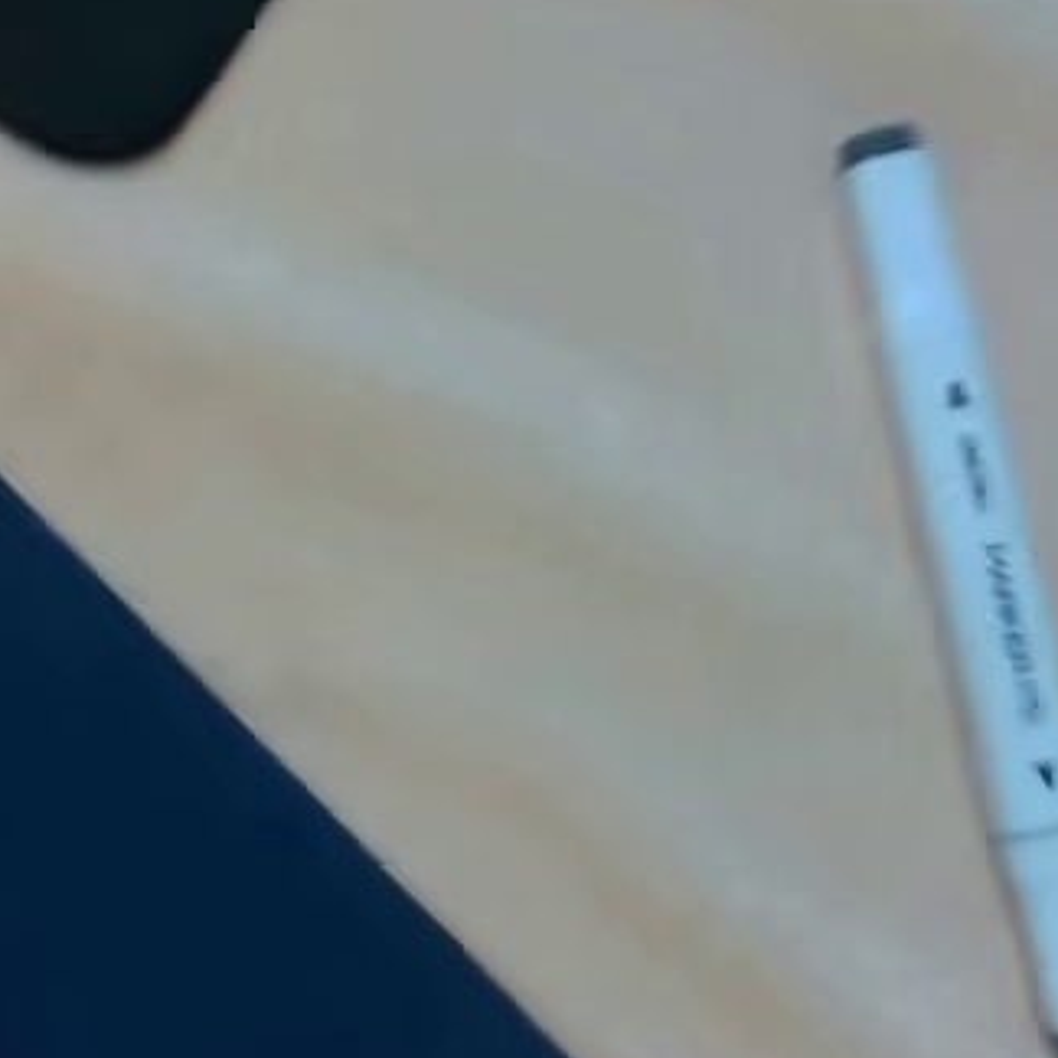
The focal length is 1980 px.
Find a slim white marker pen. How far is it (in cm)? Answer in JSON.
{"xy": [1026, 749], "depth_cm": 31.1}
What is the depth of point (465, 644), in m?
0.32
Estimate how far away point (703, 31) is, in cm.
32.7
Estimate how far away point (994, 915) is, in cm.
32.2
